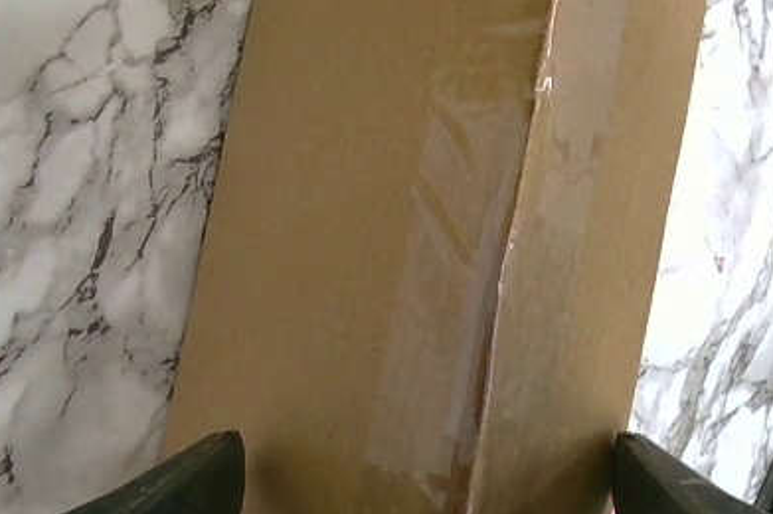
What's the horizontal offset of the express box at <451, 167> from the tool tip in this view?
Right 6 mm.

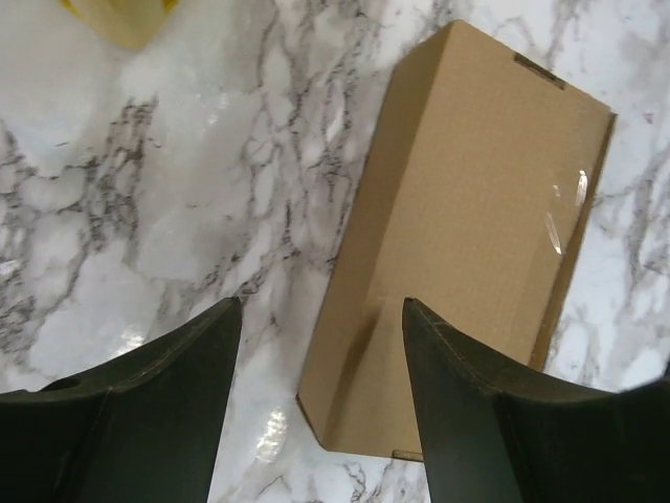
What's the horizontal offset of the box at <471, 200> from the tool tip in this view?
Right 63 mm.

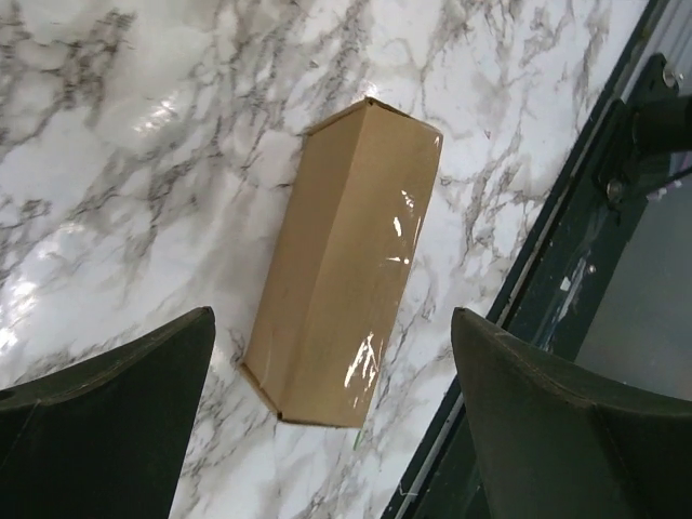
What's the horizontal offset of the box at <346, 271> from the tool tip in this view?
Right 5 mm.

